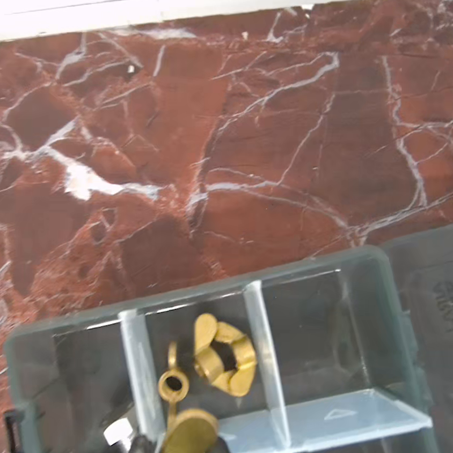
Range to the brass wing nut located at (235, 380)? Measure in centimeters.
21.0 cm from the camera.
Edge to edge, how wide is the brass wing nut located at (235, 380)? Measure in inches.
Something like 1.5 in.
